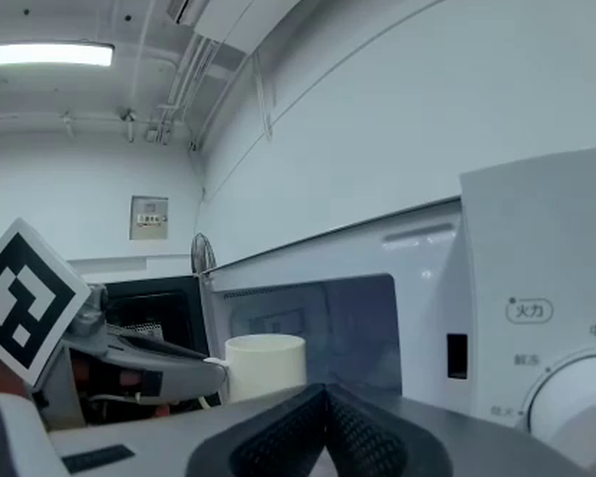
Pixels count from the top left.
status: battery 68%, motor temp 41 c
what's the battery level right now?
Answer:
68%
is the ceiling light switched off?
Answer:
no, it's lit up.
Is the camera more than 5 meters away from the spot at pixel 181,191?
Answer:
no
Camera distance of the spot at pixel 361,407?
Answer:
0.068 meters
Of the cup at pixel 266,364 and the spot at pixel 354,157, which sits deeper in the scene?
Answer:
the spot at pixel 354,157
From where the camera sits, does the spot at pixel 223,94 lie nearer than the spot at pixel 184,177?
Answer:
yes
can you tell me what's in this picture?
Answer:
a gripper holds a pale mug by its handle in front of a white microwave, with another dark gripper at the bottom edge, in a white-walled room with a ceiling light.
